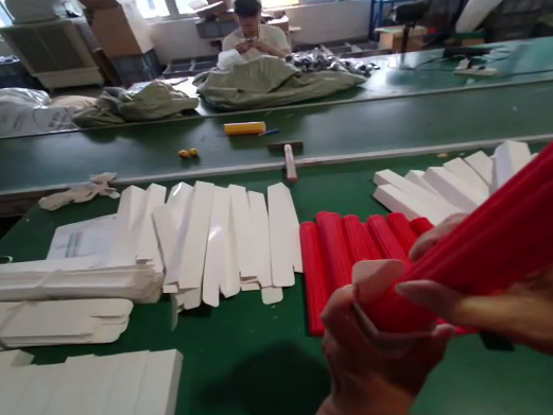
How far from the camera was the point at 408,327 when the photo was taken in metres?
0.27

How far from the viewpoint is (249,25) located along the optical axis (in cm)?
214.5

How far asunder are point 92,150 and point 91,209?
0.73 m

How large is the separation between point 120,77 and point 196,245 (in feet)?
20.01

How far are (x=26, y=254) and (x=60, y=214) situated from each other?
0.18 meters

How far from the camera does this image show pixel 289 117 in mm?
1508

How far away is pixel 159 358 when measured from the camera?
21.19 inches

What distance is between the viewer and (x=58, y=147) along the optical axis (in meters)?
1.54

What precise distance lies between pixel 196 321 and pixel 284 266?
0.21 m

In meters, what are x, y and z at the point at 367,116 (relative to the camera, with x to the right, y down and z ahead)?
(0.440, -0.589, 1.531)

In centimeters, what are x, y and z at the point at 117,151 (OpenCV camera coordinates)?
(-76.6, -36.1, 154.3)

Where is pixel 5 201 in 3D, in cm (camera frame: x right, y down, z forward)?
(-96.3, -3.0, 115.7)

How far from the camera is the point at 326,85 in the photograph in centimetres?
166.2

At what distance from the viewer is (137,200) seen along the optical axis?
91.5 cm

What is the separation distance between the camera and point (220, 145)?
1.35 meters

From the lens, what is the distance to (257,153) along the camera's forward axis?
4.250 ft

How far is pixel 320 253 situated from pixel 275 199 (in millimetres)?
257

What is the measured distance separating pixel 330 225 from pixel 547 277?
577mm
